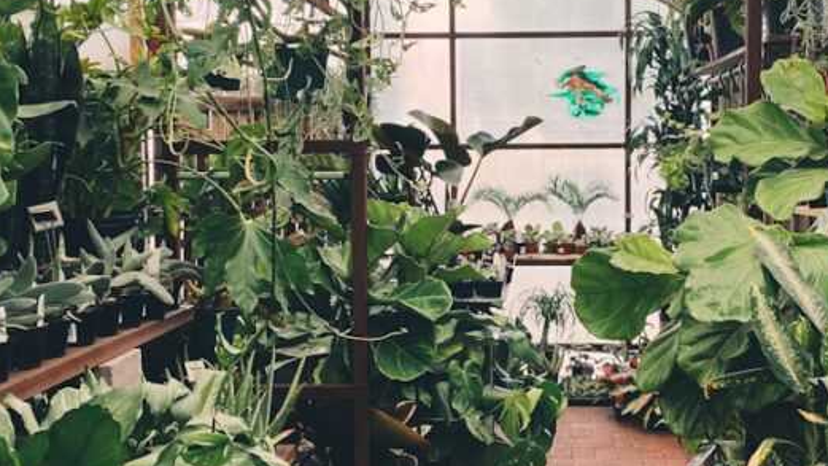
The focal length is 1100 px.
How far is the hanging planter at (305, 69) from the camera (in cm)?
389.1
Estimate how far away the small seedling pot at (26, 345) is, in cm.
221.1
